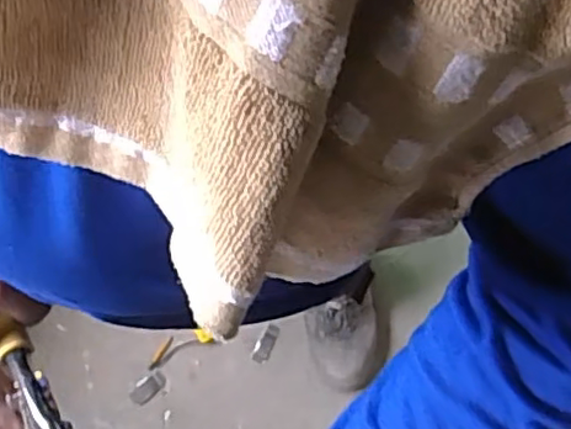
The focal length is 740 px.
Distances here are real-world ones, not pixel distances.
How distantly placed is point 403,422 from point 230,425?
3.445ft

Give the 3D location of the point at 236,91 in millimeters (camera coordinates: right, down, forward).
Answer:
(-12, -30, 181)

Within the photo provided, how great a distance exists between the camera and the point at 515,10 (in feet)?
0.564

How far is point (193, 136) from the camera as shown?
197mm

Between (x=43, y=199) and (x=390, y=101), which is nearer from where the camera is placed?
(x=390, y=101)

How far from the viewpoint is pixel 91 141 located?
0.235 metres

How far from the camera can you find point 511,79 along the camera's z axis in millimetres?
196

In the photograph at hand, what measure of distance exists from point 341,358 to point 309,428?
0.443 ft

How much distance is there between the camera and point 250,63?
7.00 inches

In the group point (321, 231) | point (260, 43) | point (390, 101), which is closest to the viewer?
point (260, 43)

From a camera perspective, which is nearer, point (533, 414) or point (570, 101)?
point (570, 101)

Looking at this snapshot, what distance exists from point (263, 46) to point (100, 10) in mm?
56

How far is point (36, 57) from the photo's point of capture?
21.2cm

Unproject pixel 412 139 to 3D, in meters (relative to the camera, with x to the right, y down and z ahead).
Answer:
(0.036, -0.021, 0.210)

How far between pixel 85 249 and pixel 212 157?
5.94 inches

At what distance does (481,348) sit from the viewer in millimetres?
310

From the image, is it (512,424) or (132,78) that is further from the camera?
(512,424)

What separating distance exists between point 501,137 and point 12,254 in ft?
0.728

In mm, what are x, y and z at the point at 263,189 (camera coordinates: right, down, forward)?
(-6, -7, 192)

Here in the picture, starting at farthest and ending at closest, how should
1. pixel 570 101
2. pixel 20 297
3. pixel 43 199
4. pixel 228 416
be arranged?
pixel 228 416 > pixel 20 297 > pixel 43 199 > pixel 570 101

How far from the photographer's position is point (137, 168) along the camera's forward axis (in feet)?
0.781

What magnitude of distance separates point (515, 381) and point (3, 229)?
224 millimetres

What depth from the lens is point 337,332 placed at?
131.2 centimetres
